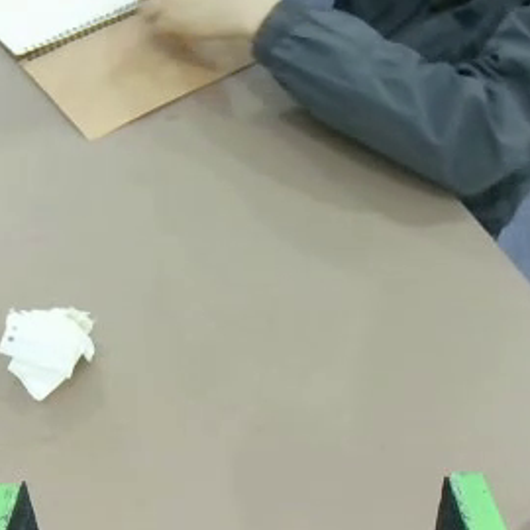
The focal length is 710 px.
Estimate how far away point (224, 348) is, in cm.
53.3
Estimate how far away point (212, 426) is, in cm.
50.0
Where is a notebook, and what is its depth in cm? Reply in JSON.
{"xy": [65, 18], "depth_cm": 70.5}
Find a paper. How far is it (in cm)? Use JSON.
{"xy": [44, 342], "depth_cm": 48.2}
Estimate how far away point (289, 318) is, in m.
0.552
